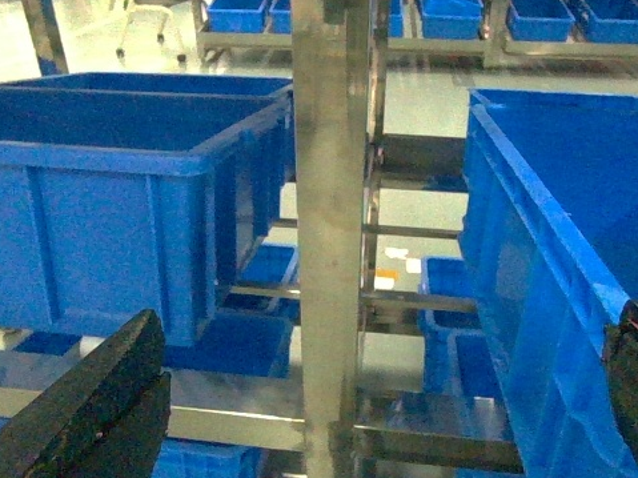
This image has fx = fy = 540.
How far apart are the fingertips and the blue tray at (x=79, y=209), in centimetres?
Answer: 39.4 centimetres
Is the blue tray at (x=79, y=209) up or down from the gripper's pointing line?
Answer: down
